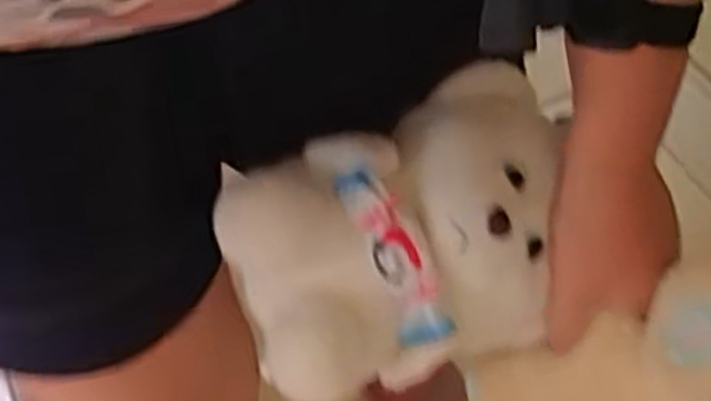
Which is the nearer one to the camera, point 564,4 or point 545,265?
point 564,4

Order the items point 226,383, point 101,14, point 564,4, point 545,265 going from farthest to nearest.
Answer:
point 226,383
point 545,265
point 564,4
point 101,14

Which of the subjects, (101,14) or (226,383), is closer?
(101,14)

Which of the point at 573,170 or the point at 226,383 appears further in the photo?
the point at 226,383

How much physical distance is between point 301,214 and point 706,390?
22.2 cm

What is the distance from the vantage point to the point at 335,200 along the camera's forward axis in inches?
18.85

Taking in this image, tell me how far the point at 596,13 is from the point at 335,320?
196 mm

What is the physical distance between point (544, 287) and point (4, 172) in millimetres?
279

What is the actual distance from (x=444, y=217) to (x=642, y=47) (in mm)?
128

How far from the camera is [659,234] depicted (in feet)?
1.67

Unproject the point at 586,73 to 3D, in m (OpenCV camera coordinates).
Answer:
(0.117, -0.064, 0.468)

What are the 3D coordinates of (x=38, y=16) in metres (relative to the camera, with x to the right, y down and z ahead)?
(-0.083, -0.048, 0.257)

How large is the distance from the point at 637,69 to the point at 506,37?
6.7 cm

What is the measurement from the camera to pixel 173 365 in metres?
0.60

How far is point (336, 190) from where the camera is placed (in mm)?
480

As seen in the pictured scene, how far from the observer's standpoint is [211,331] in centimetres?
60.1

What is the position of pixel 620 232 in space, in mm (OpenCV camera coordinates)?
(141, 17, 485)

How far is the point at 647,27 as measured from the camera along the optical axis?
432 millimetres

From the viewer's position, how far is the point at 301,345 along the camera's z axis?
0.47m

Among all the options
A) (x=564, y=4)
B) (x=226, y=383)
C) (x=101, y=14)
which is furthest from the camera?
(x=226, y=383)

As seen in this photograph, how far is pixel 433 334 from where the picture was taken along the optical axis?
0.47 meters

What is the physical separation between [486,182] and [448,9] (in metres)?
0.11

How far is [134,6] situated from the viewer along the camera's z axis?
0.27 metres
